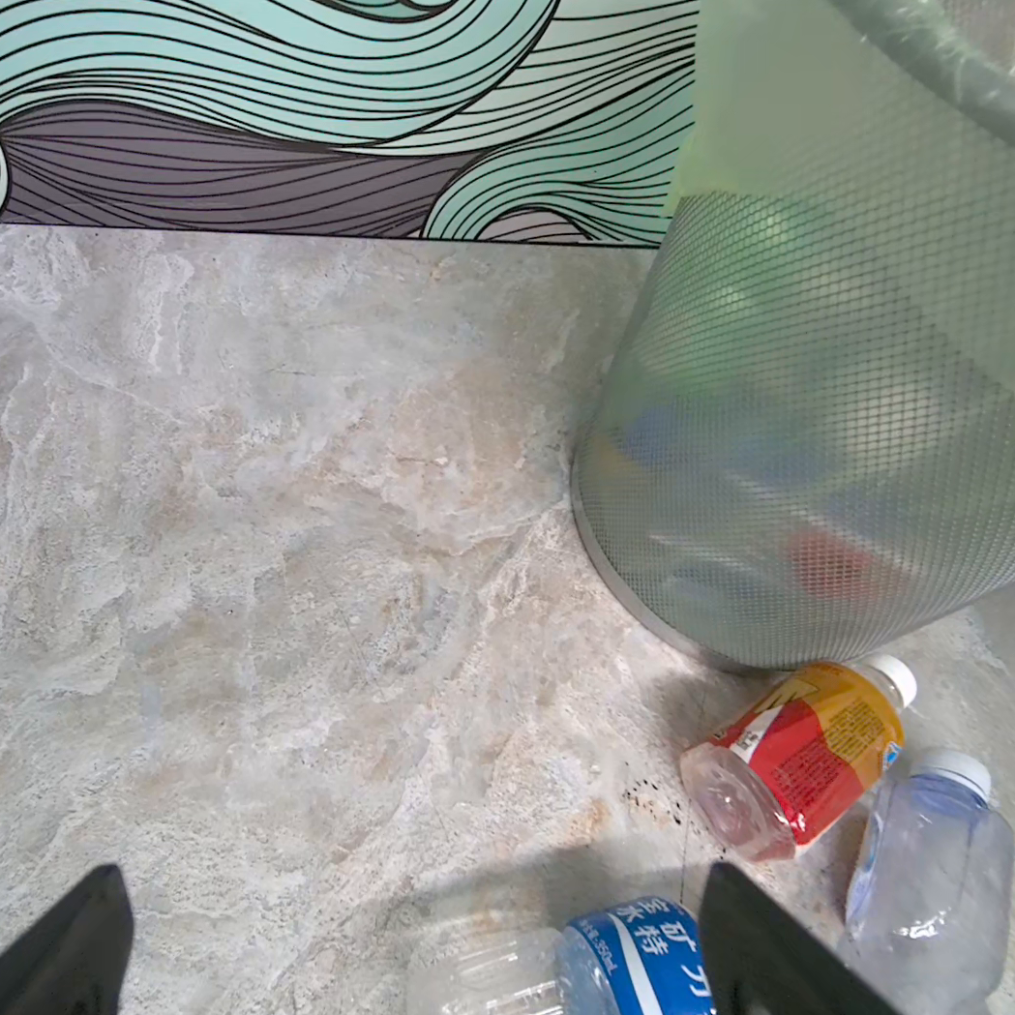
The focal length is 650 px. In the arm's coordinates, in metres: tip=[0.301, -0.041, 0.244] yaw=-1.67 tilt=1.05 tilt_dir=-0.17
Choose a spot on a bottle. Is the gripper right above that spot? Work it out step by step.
Bottle: pixel (780, 771)
Where the gripper would land: (353, 933)
Gap right in the picture: about 0.192 m
Gap up in the picture: about 0.058 m
Picture right, in the arm's axes = (cos(yaw), sin(yaw)) = (cos(-1.67), sin(-1.67)) = (-0.099, -0.995)
Picture up, in the arm's axes = (-sin(yaw), cos(yaw)) = (0.995, -0.099)
Move = gap right * picture right + gap up * picture up = 0.192 * (-0.099, -0.995) + 0.058 * (0.995, -0.099) = (0.039, -0.197) m
New position = tip + move = (0.301, -0.041) + (0.039, -0.197) = (0.340, -0.238) m
Length of the move = sqrt(0.039^2 + (-0.197)^2) = 0.201 m
Lined up (within 0.02 m)? 0.201 >= 0.02, so no
